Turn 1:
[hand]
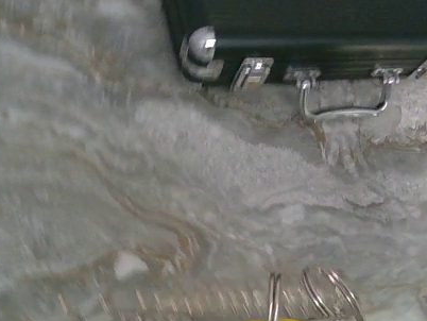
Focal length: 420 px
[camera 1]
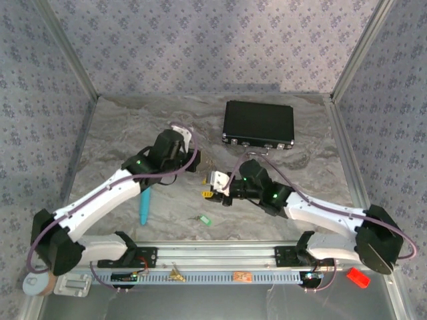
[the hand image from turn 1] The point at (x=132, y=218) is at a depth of 30.5 cm.
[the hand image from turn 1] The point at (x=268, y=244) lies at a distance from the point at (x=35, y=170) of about 17.6 cm.
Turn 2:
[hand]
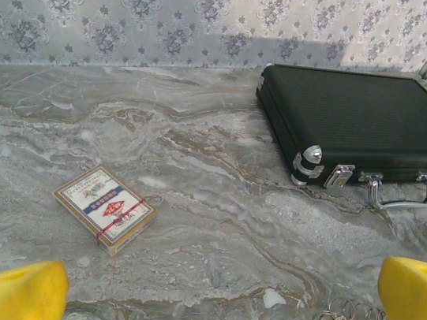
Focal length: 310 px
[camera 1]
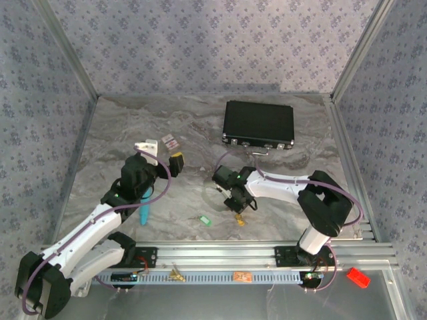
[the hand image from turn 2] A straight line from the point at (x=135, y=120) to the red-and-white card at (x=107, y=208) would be 16.2 cm long.
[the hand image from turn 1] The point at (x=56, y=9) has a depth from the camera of 36.1 cm.
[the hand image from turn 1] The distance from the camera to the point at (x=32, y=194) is 29.6 cm.
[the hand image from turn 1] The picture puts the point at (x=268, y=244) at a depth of 32.1 cm.
